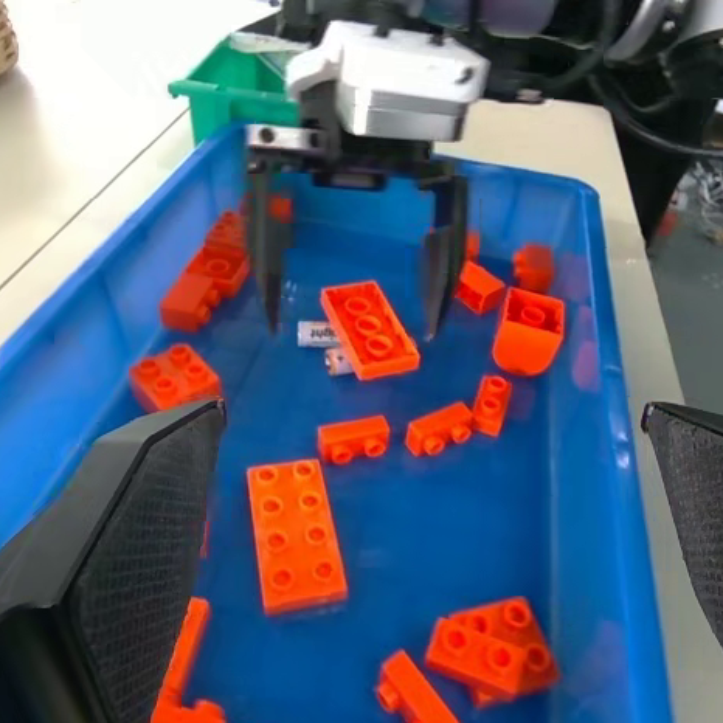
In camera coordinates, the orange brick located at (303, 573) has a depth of 22.2 cm.
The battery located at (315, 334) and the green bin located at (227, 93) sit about 17.7 cm from each other.
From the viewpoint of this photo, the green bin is 37.3 cm away.
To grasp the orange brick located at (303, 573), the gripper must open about 2.9 cm.
